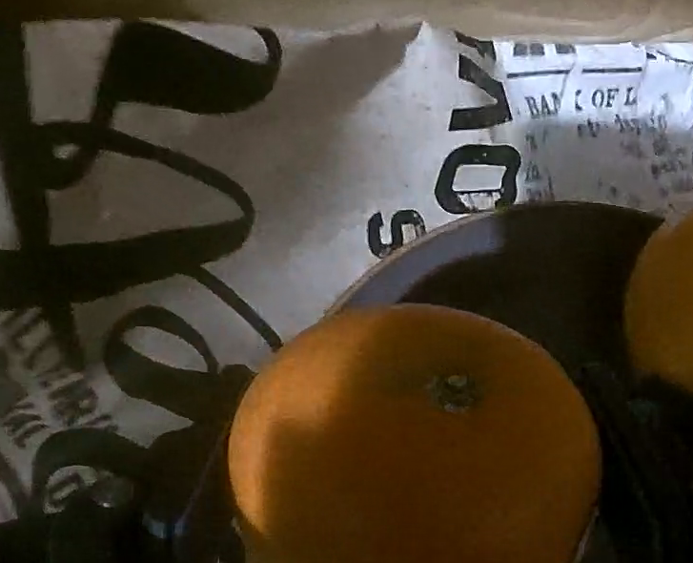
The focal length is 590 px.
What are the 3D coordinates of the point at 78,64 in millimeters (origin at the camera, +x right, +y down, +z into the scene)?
(-48, -36, 90)

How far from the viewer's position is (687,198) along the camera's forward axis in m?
0.227

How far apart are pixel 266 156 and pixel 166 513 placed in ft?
0.325

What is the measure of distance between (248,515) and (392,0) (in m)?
0.174

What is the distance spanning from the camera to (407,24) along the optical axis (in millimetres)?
160

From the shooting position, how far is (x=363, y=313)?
9.9cm

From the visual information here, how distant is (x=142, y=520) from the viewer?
7.7 cm

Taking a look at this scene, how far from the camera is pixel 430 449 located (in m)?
0.079

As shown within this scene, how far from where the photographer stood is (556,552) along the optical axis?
78 mm

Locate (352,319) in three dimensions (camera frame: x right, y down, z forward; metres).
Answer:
(0.001, 0.006, 0.099)

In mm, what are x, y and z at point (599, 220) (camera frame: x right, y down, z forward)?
(82, -19, 177)

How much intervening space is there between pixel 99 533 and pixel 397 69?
5.84 inches

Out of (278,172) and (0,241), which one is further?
(278,172)

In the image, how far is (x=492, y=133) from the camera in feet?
0.670

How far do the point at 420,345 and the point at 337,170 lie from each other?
9.5 centimetres

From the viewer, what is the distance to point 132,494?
3.16 inches

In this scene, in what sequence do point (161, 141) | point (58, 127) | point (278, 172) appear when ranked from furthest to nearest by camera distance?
1. point (278, 172)
2. point (161, 141)
3. point (58, 127)

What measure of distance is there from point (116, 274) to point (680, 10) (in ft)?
0.817

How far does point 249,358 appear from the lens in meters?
0.171

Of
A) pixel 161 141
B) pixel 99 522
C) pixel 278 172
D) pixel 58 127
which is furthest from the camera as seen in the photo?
pixel 278 172

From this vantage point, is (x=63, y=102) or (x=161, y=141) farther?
(x=161, y=141)
